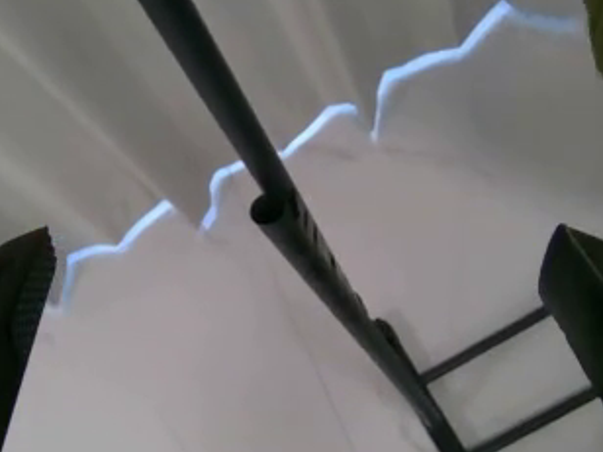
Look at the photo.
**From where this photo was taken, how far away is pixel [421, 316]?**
About 1.12 metres

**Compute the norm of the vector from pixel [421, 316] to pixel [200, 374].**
About 0.43 metres

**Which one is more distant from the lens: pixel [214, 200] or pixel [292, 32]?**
Pixel [214, 200]

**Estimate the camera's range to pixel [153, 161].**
About 1.21 metres

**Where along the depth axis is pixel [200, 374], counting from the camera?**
About 1.20 metres

